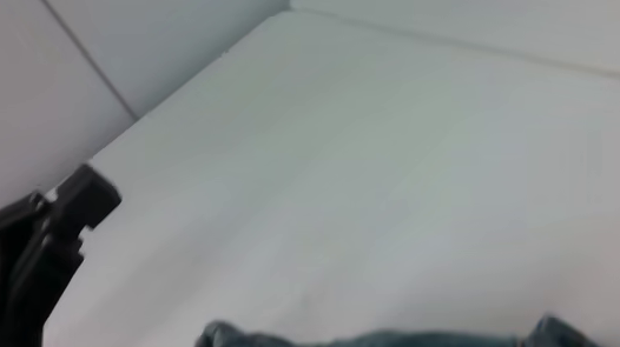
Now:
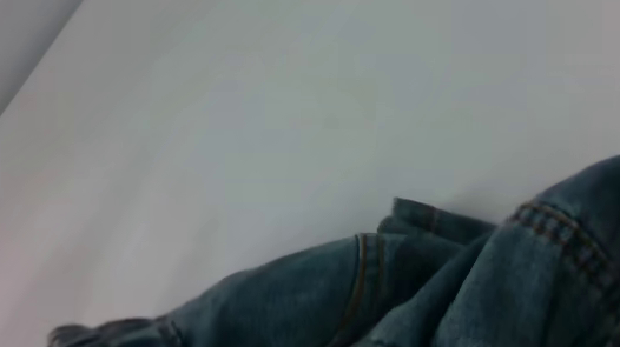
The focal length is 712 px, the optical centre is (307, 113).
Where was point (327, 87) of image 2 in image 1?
[486, 182]
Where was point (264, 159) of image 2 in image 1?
[405, 229]
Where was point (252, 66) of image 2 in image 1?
[413, 138]
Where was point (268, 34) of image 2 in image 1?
[435, 113]
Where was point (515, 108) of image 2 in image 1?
out of view
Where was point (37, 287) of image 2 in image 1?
[152, 272]
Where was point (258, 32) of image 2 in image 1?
[426, 108]
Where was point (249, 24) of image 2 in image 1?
[418, 98]
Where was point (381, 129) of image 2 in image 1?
[535, 241]
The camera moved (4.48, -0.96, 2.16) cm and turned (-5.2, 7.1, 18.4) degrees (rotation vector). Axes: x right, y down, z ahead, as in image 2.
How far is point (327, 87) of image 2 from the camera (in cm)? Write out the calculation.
Same point in image 1: (486, 182)
Lens distortion: small
Without the rotation = (486, 182) rotated by (5.2, -7.1, -18.4) degrees = (398, 73)
Shift in x = 398 - 327 = 71 px
Pixels from centre = 398 - 307 = 91 px
Depth = (focal length * move right - pixels from centre * move ahead) / shift = (712 * 4.48 - 91 * 2.16) / 71 = (3189.76 - 196.56) / 71 = 2993.2 / 71 = 42.2 cm
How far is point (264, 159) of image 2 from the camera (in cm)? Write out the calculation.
Same point in image 1: (405, 229)
Lens distortion: small
Without the rotation = (405, 229) rotated by (5.2, -7.1, -18.4) degrees = (338, 141)
Shift in x = 338 - 264 = 74 px
Pixels from centre = 338 - 307 = 31 px
Depth = (focal length * move right - pixels from centre * move ahead) / shift = (712 * 4.48 - 31 * 2.16) / 74 = (3189.76 - 66.96) / 74 = 3122.8 / 74 = 42.2 cm
